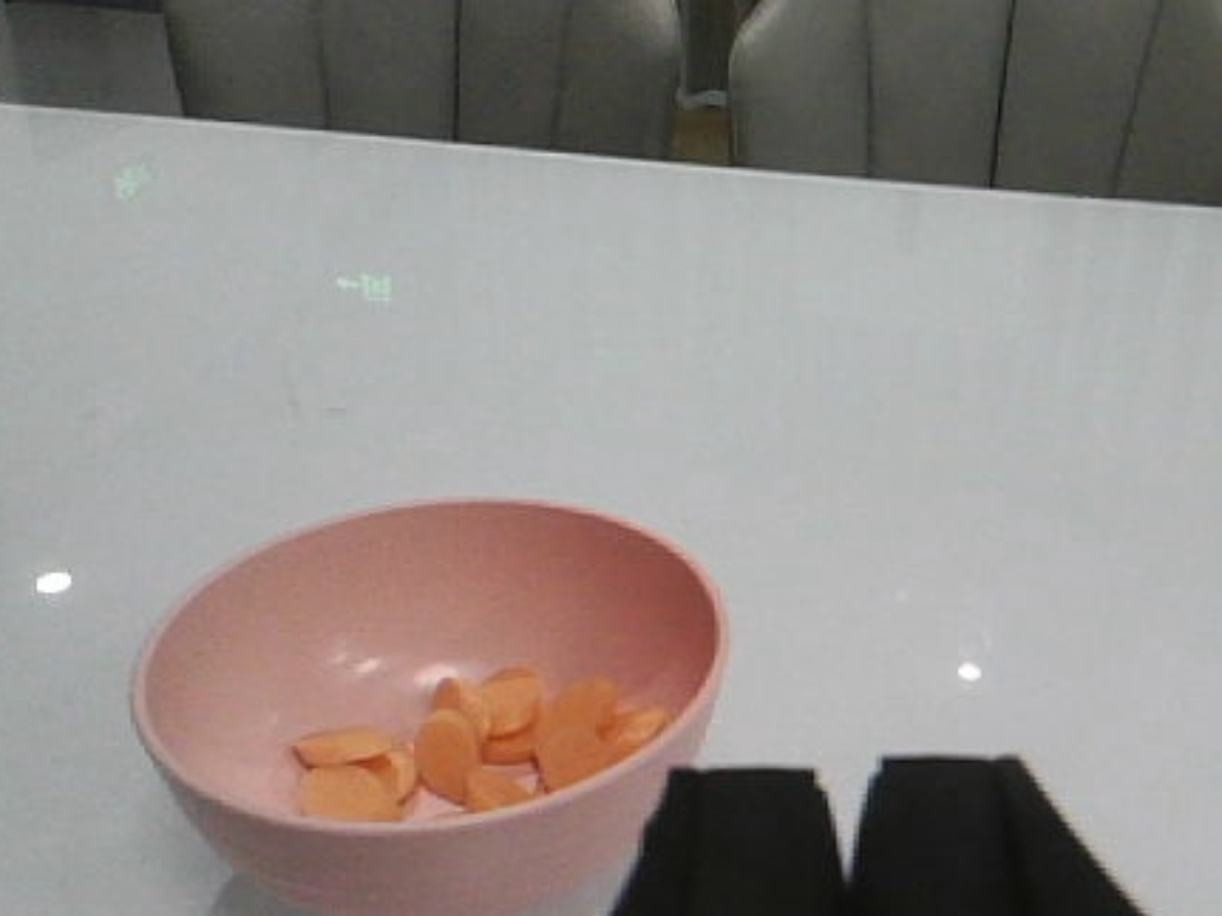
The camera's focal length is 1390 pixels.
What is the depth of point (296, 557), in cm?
36.6
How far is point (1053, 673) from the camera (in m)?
0.431
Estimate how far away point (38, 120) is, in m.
0.908
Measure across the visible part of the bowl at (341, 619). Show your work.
Actual size ≈ 12.9 cm
Edges: (158, 770), (723, 657)
Size in pixels = sqrt((723 - 158)^2 + (770 - 657)^2) = 576 px
